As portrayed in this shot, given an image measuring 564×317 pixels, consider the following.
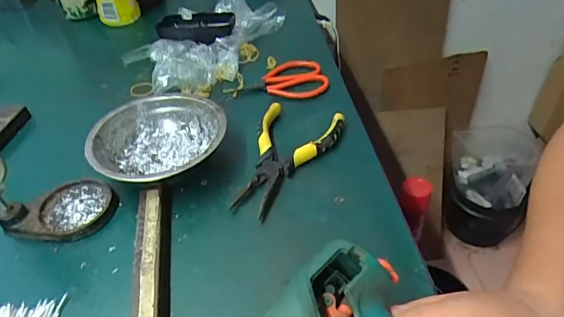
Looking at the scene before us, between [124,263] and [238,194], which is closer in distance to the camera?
[124,263]

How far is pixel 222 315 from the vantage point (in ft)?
0.95

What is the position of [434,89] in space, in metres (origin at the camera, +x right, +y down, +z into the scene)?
(0.335, -0.152, 0.899)

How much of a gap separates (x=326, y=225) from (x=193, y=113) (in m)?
0.19

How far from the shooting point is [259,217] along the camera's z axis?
0.35 metres

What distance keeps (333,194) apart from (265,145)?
3.33 inches

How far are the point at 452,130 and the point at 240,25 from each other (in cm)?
63.7

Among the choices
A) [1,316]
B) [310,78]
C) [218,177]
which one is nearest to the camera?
[1,316]

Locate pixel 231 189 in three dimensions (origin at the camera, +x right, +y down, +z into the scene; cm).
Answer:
(-4.7, 2.9, 38.0)

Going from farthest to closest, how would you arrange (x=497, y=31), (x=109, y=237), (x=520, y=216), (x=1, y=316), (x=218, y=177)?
1. (x=520, y=216)
2. (x=497, y=31)
3. (x=218, y=177)
4. (x=109, y=237)
5. (x=1, y=316)

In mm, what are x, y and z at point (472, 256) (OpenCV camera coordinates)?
(522, 269, 1120)

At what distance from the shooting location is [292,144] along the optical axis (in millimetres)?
441

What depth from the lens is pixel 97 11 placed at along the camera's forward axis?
0.64 meters

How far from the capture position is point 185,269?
0.32 metres

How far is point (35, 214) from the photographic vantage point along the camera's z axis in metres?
0.36

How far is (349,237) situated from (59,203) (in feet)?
0.86

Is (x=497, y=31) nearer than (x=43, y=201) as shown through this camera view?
No

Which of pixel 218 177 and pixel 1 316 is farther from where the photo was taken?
pixel 218 177

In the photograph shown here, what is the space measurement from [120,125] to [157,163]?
0.06 m

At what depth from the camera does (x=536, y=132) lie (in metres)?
1.01

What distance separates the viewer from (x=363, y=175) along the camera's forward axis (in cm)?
39.2

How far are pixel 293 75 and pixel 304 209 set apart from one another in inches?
7.66

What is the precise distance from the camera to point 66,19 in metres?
0.68
